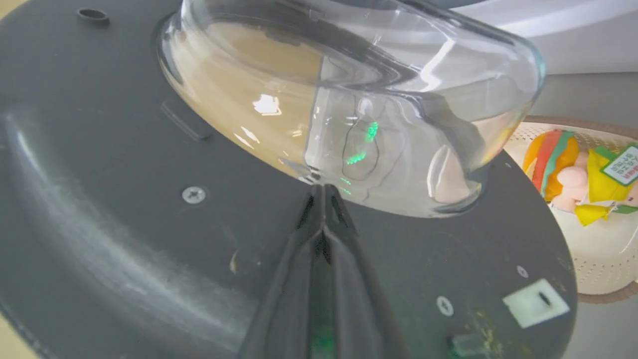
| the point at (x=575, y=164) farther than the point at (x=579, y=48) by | 5.5 cm |
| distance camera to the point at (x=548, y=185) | 37.1 cm |
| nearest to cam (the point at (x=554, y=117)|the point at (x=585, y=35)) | The point at (x=585, y=35) |
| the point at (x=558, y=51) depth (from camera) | 31.3 cm |
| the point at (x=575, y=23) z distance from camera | 24.8 cm |
